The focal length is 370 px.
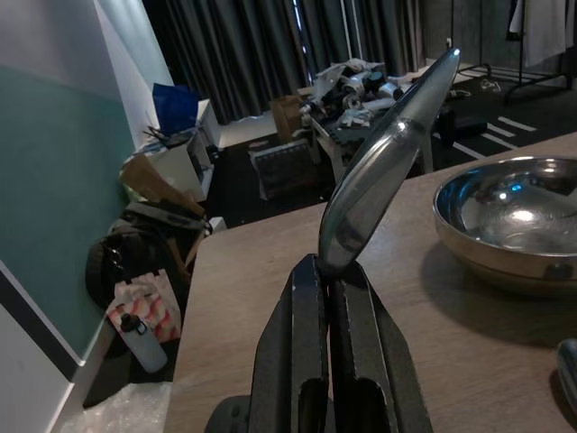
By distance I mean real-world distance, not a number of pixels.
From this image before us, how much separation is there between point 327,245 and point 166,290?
4.429ft

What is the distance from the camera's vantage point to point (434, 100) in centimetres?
8.3

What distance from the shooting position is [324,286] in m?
0.09

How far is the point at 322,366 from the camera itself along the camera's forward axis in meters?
0.07

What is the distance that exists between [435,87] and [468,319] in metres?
0.27

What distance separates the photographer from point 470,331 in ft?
0.94

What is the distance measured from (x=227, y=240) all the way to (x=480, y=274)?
1.065 ft

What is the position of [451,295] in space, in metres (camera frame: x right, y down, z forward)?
(0.142, 0.070, 0.325)

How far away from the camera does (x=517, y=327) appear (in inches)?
10.99

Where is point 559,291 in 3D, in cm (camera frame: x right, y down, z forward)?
(19.1, 5.4, 26.0)

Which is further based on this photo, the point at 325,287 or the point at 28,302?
the point at 28,302

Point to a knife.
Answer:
[383,163]

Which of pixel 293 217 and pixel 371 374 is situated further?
pixel 293 217

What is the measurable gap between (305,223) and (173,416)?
27.9 centimetres

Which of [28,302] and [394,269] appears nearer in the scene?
[394,269]

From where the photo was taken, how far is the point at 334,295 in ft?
0.27

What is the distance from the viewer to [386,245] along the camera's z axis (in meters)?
0.41

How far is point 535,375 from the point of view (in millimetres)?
244
